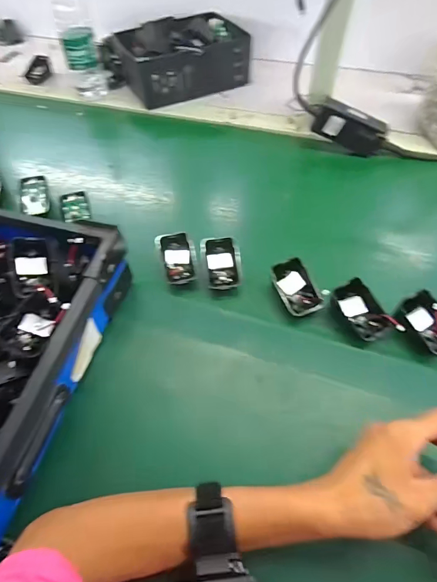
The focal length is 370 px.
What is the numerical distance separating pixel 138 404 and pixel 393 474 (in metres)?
0.250

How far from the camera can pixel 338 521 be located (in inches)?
10.87

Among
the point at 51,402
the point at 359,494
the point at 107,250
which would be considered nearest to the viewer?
the point at 359,494

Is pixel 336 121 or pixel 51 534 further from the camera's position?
pixel 336 121

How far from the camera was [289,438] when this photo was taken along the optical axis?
0.389 m

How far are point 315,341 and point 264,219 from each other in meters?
0.450

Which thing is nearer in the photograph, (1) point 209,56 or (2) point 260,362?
(2) point 260,362

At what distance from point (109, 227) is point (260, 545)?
33.1cm

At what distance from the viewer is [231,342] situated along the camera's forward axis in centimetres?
46.4

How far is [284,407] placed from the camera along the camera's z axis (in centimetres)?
40.1

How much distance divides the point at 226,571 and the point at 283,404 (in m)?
0.165

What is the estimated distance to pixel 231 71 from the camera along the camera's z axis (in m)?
0.739

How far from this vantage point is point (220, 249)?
48.4cm

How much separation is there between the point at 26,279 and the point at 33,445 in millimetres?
174

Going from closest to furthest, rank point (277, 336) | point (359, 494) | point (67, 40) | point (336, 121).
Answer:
point (359, 494) → point (277, 336) → point (336, 121) → point (67, 40)

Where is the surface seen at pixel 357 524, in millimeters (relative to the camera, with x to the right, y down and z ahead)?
(100, 169, 273)

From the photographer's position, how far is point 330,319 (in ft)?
1.517

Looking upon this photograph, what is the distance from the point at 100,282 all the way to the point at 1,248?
0.539 ft

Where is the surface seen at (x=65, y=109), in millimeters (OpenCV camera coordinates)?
(-320, -378, 742)

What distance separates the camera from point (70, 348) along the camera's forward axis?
1.202 ft

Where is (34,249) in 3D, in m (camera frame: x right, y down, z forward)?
(-0.203, -0.046, 0.392)

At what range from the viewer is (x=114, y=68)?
0.785m
